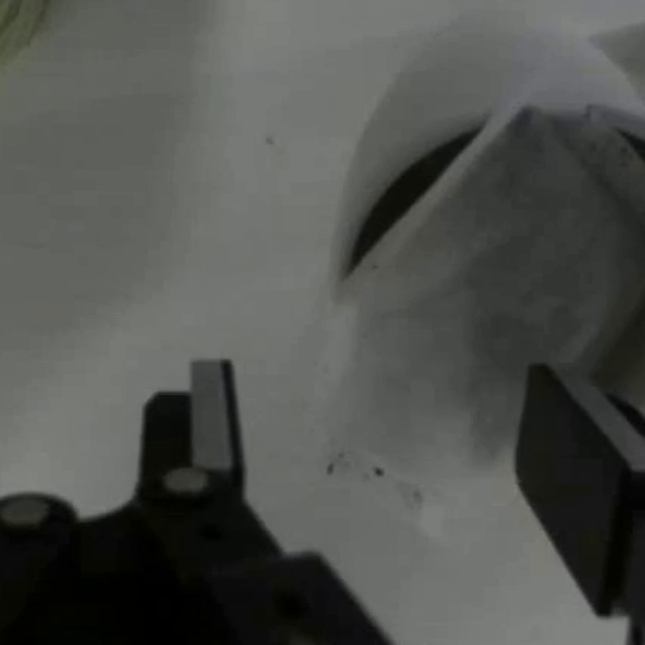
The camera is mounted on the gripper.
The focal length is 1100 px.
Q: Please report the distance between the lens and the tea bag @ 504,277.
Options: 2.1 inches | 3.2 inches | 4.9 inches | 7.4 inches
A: 7.4 inches
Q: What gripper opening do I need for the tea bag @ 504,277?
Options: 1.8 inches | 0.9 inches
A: 1.8 inches
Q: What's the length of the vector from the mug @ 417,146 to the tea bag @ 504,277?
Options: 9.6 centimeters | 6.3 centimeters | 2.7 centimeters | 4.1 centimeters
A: 2.7 centimeters
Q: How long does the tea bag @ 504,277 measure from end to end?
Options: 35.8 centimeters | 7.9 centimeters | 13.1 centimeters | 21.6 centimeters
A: 7.9 centimeters
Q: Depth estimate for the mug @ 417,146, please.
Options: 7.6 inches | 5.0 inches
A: 7.6 inches
